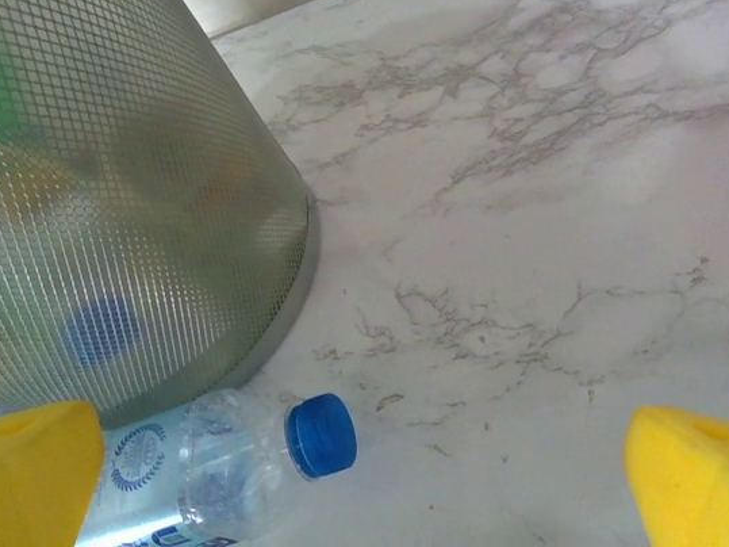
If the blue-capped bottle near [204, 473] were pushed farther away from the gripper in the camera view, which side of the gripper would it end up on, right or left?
left
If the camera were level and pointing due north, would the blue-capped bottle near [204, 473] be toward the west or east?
west
